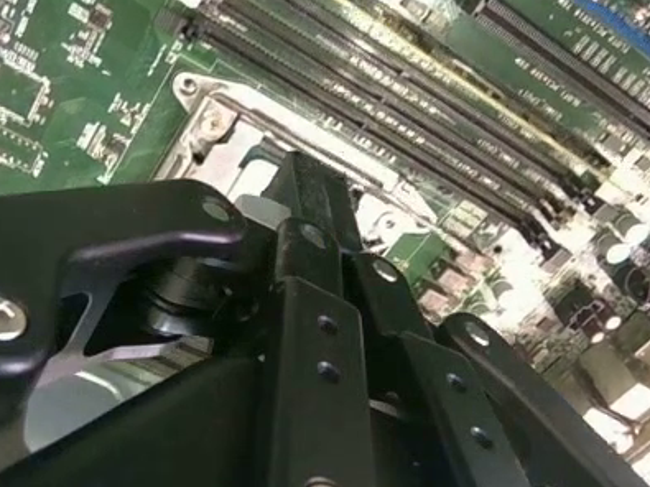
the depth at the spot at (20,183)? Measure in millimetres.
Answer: 215 millimetres
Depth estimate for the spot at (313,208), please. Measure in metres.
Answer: 0.139 metres
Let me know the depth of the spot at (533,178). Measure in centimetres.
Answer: 23.5 centimetres
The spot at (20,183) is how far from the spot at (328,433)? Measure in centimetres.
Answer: 18.1 centimetres
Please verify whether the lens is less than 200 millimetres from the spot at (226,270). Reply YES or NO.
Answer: YES
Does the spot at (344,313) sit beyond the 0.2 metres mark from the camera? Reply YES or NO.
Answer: NO
